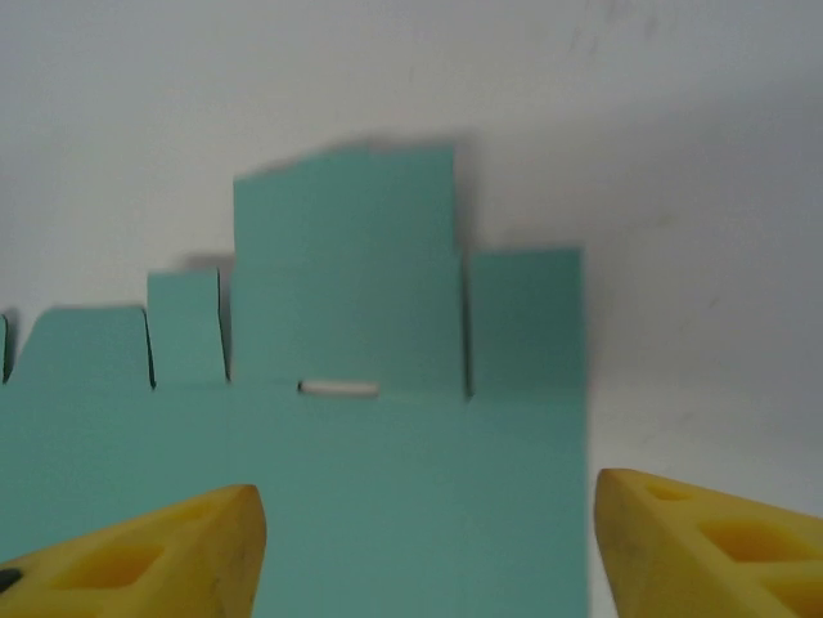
Which way is the paper box @ (386, 425) from the fingertips, left or right, and how far, in millimetres? Tell me briefly.
About 11 millimeters left.
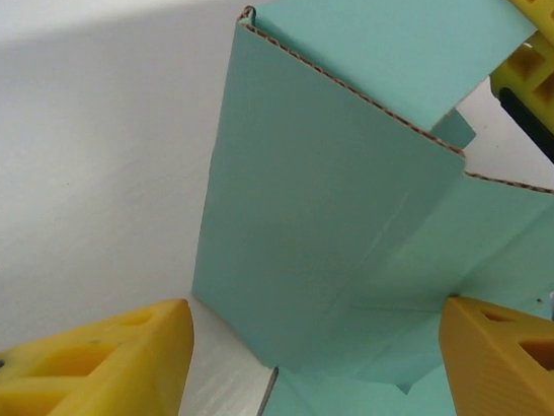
Which way is the paper box @ (323, 193) from the fingertips, left or right, and how far, in millimetres? Tell me briefly.
About 1 millimeter right.
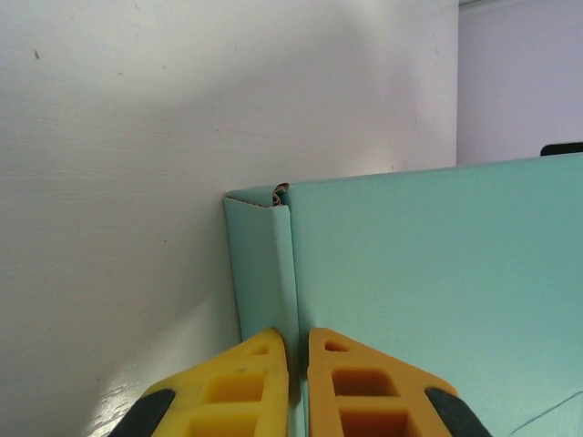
Which way is the box @ (438, 272) from the fingertips, left or right, and how far, in millimetres? Tell me briefly.
About 44 millimeters right.
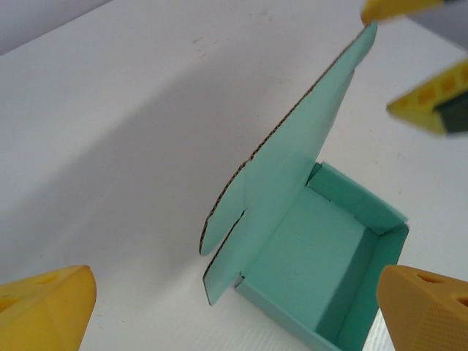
Which way is the tray @ (322, 256) from the fingertips, left or right, and how far, in millimetres? Tell me briefly.
About 88 millimeters right.
